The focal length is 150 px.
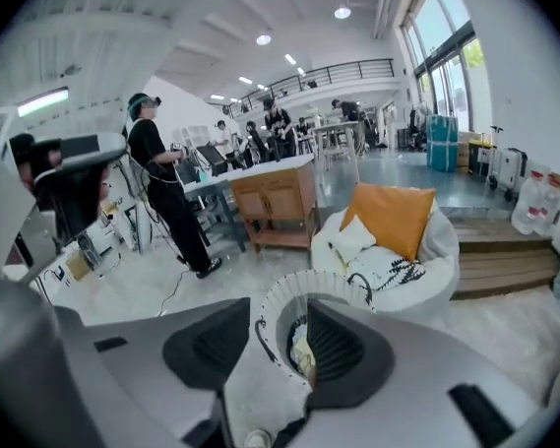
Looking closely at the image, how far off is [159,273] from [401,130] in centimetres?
817.4

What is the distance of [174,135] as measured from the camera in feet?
9.651

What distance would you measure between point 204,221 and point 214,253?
0.688 m

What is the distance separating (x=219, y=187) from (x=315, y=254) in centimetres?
101.6

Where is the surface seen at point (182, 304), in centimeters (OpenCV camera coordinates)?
(-86.9, 71.6, 108.6)

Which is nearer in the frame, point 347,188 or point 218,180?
point 218,180

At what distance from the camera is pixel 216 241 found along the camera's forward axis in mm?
1962

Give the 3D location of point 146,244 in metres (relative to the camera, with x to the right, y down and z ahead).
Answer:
(-2.691, 0.402, 2.381)

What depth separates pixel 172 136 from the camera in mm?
2896

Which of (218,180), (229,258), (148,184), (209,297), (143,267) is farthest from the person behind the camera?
(143,267)

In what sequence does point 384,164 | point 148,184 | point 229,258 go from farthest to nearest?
point 384,164, point 229,258, point 148,184

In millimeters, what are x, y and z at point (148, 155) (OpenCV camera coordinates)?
(-987, -524, 845)

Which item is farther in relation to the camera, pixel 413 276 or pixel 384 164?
pixel 384 164

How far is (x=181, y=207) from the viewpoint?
109.2cm

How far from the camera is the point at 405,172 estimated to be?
6.311 ft

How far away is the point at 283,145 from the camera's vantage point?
2.415 meters

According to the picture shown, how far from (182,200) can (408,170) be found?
10.533ft

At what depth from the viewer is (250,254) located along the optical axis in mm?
1540

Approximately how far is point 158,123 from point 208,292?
151.82 inches

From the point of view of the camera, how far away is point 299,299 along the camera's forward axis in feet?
2.210

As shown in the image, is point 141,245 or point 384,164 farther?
point 384,164

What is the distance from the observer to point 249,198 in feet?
3.907

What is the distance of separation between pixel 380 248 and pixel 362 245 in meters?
0.119
